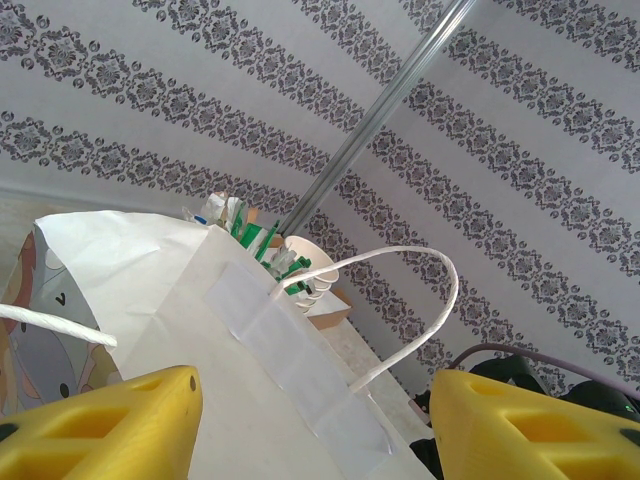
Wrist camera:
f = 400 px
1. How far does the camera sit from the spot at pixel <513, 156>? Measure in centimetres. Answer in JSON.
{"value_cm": 78.1}
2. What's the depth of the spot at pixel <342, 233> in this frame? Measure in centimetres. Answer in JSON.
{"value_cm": 100.0}
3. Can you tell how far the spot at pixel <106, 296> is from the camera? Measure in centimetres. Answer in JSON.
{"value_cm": 23.9}
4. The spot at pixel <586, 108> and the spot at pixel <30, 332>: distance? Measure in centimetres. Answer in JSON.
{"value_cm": 87.9}
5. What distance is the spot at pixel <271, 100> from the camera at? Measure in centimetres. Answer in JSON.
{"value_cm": 75.6}
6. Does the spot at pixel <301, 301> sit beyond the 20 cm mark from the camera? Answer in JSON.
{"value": true}
